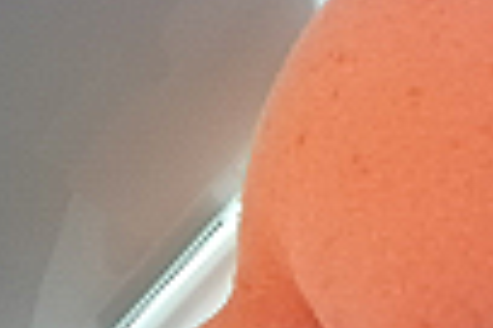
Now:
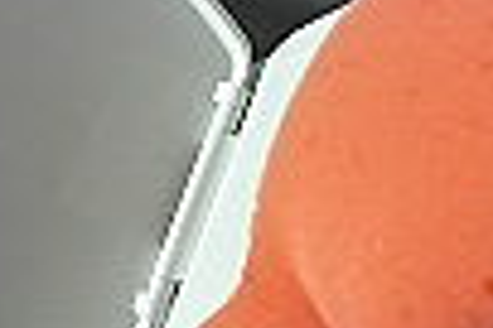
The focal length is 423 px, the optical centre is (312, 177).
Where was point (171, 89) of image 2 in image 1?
[200, 110]
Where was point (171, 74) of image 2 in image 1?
[209, 86]
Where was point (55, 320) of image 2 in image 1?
out of view
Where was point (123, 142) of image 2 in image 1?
[81, 178]
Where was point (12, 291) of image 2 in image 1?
out of view
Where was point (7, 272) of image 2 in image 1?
out of view
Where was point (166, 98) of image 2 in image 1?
[185, 124]
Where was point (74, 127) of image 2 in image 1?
out of view
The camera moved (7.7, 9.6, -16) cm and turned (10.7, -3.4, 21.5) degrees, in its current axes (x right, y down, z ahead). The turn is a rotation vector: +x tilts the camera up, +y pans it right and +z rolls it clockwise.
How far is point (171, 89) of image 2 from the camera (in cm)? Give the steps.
Match in image 1: (200, 110)
Lens distortion: small
Corrected for the turn = (200, 110) rotated by (-10.7, 3.4, -21.5) degrees = (224, 228)
Parallax in y = 228 − 89 = 139 px
Pixels from centre = 228 − 177 = 51 px
Depth = (focal length × move down − pixels from centre × move ahead) ÷ parallax = (423 × 9.6 − 51 × (-16)) ÷ 139 = (4060.8 − (-816)) ÷ 139 = 4876.8 ÷ 139 = 35.1 cm
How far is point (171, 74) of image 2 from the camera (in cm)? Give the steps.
Match in image 1: (209, 86)
Lens distortion: small
Corrected for the turn = (209, 86) rotated by (-10.7, 3.4, -21.5) degrees = (225, 203)
Parallax in y = 203 − 74 = 129 px
Pixels from centre = 203 − 177 = 26 px
Depth = (focal length × move down − pixels from centre × move ahead) ÷ parallax = (423 × 9.6 − 26 × (-16)) ÷ 129 = (4060.8 − (-416)) ÷ 129 = 4476.8 ÷ 129 = 34.7 cm
